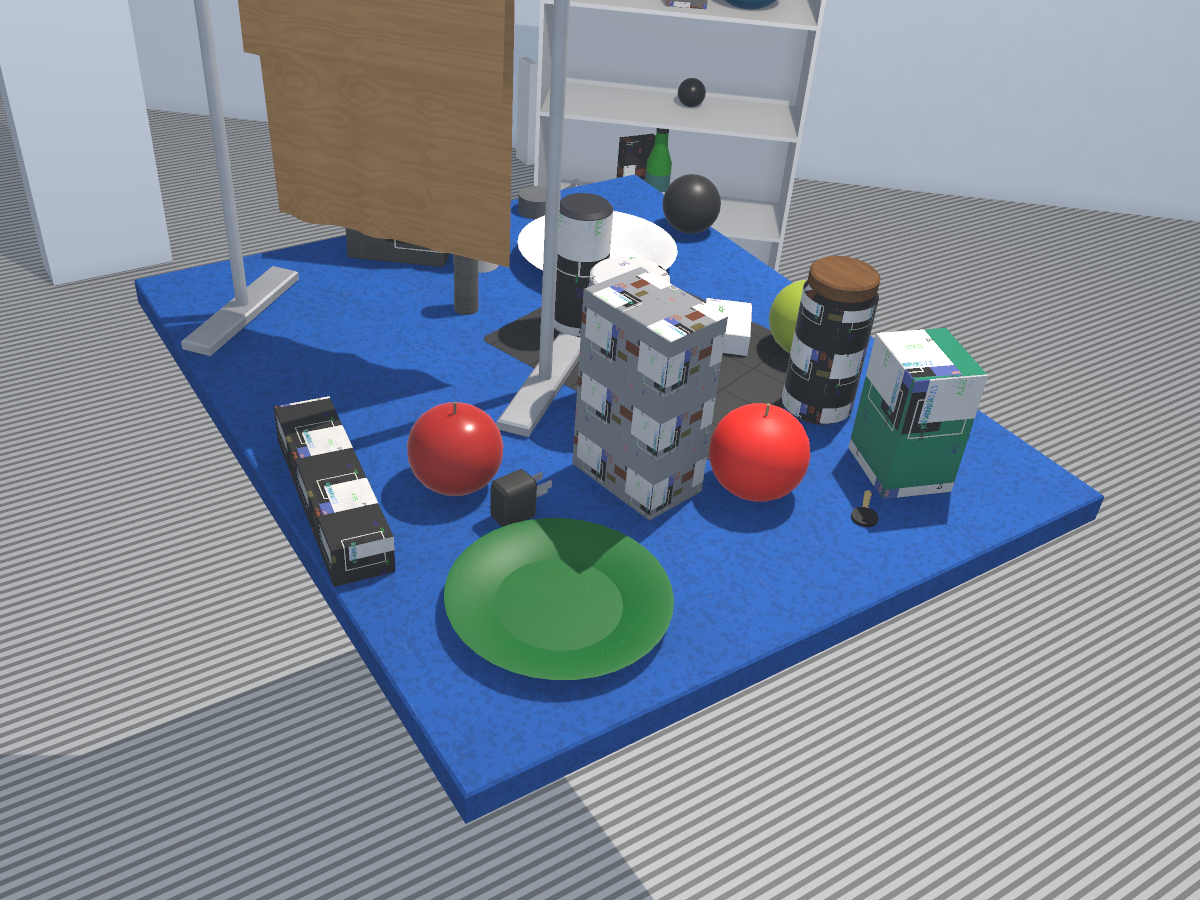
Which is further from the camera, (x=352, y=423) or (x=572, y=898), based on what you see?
(x=572, y=898)

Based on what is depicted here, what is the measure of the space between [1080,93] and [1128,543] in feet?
5.608

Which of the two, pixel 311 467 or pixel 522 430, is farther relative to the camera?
pixel 522 430

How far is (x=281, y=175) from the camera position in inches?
41.94

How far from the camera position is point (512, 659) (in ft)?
2.622

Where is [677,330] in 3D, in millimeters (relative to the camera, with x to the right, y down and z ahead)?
(56, -87, 853)

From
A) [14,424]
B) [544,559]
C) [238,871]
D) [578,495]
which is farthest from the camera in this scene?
[14,424]

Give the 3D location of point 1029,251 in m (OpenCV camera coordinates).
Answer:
(1.267, -0.586, 3.457)

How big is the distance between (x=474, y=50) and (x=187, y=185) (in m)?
2.805

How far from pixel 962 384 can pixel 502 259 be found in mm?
404

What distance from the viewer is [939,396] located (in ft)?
3.048

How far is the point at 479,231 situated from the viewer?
1024mm

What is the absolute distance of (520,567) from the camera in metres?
0.885

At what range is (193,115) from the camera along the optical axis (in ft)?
12.631

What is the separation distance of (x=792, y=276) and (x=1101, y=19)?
3.936 feet

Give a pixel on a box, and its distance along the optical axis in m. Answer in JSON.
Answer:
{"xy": [334, 492], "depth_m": 0.890}

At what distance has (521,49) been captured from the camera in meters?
3.614

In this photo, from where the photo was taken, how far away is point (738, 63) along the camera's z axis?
2.794m

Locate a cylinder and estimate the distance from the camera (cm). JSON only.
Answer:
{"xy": [465, 285], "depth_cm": 115.9}
